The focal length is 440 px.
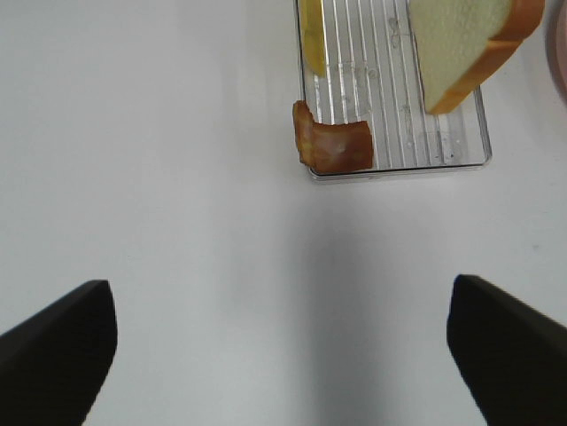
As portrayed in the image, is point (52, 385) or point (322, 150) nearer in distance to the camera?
point (52, 385)

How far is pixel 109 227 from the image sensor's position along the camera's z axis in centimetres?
35.3

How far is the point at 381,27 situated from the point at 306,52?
77 millimetres

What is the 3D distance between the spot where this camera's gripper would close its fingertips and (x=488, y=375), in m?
0.052

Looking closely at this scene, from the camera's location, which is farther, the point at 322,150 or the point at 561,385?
the point at 322,150

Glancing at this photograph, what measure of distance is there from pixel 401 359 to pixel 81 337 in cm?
28.5

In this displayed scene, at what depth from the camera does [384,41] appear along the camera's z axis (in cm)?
39.0

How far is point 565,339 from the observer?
0.282 feet

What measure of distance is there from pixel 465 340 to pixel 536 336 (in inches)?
1.11

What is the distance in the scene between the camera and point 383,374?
33.1 cm

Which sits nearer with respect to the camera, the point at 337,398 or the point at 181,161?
the point at 337,398

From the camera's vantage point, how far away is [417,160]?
0.367m

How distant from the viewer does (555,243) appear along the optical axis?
1.158 feet

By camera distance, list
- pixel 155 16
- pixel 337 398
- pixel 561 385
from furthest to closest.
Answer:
pixel 155 16 > pixel 337 398 > pixel 561 385

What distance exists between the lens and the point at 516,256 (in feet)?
1.150

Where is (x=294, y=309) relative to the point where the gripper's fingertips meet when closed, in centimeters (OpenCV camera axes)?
(1.0, 5.8, 22.0)

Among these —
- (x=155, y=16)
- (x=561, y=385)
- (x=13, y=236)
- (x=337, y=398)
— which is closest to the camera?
(x=561, y=385)

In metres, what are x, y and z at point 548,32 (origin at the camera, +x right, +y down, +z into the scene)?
(0.238, -0.144, 0.393)

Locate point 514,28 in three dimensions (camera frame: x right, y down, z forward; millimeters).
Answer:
(139, -98, 264)

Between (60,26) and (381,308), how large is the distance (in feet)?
1.199

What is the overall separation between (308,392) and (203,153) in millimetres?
205

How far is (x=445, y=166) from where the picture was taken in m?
0.363

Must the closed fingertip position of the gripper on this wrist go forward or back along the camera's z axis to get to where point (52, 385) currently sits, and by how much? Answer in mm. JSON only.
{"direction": "back", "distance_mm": 31}

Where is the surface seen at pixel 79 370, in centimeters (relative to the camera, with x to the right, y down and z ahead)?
(-4.6, 4.0, 10.0)

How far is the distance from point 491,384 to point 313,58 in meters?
0.315

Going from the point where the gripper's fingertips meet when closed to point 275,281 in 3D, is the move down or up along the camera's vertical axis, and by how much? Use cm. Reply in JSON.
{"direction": "down", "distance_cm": 3.8}

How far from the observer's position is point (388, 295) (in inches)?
13.53
